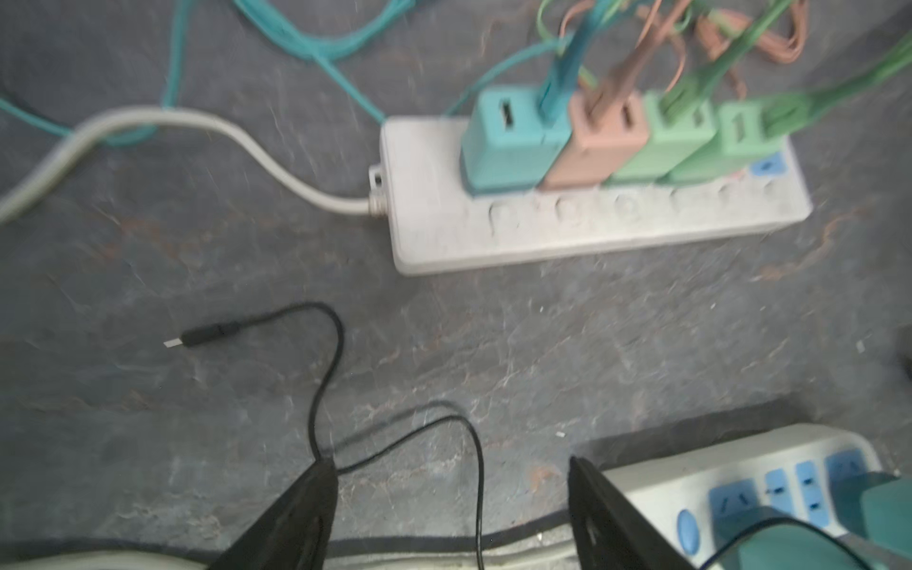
Prompt: Calculate the gripper-frame translation, excluding approach, that aligns the gripper with the pink plug @ (602, 143). (Unit: millimetres)
Response: Jog 68 mm to the right and 78 mm up.

Prompt: Robot: what's my move to the teal plug @ (508, 143) in my own frame, on all axes in millimetres?
Response: Shift 23 mm to the right, 78 mm up and 82 mm forward.

